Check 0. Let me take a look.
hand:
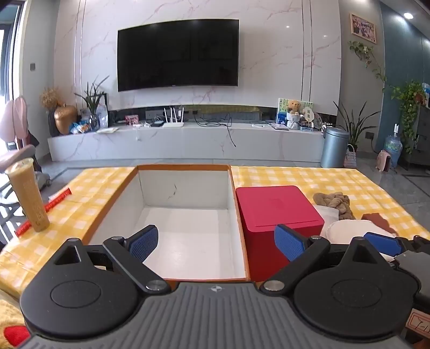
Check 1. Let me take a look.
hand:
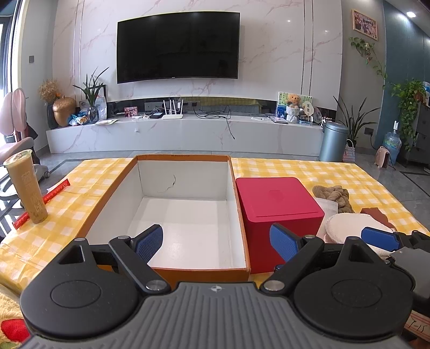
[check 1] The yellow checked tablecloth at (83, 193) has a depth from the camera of 46 cm.
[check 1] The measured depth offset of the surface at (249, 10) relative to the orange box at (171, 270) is 120 cm.
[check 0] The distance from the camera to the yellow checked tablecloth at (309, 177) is 63 cm.
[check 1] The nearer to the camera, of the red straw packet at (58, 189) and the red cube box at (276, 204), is the red cube box.
